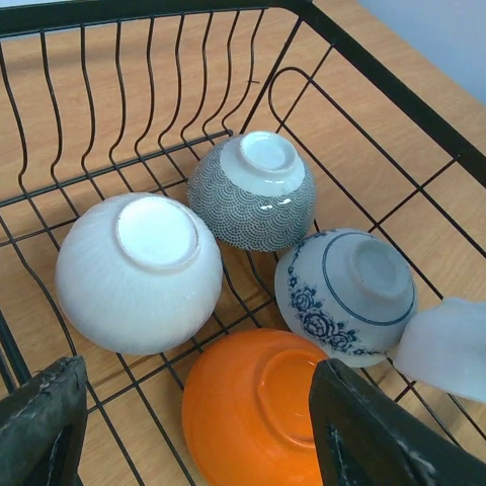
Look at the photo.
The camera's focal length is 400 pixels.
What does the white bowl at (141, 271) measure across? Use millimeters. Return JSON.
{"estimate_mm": 110}
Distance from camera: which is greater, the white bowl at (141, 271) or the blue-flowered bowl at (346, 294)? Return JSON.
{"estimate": "blue-flowered bowl"}
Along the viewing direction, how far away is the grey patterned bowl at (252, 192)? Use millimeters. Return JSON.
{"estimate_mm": 307}
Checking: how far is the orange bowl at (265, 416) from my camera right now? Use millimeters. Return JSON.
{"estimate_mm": 215}
